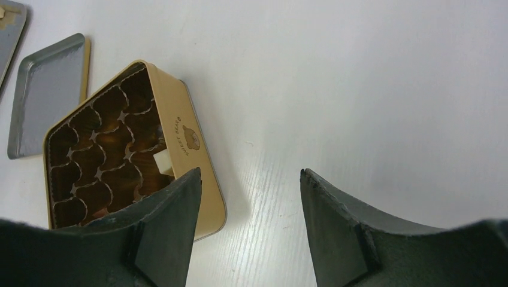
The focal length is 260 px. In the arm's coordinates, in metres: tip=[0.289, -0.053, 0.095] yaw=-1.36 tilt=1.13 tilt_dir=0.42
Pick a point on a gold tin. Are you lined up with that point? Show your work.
Gold tin: pixel (135, 119)
Going straight down, the gripper lands at: (291, 181)
Offset right in the image ≈ -0.147 m
Offset up in the image ≈ 0.063 m
Image right, in the arm's axes = (cos(yaw), sin(yaw)) = (cos(-1.36), sin(-1.36)) = (0.209, -0.978)
Image up, in the arm's axes = (-sin(yaw), cos(yaw)) = (0.978, 0.209)
Move = offset right × image right + offset up × image up = -0.147 × (0.209, -0.978) + 0.063 × (0.978, 0.209) = (0.031, 0.157) m
Goal = tip + move = (0.289, -0.053) + (0.031, 0.157) = (0.320, 0.104) m
Distance to move = √(0.031² + 0.157²) = 0.160 m
Lined up (within 0.02 m)? 0.160 ≥ 0.02, so no
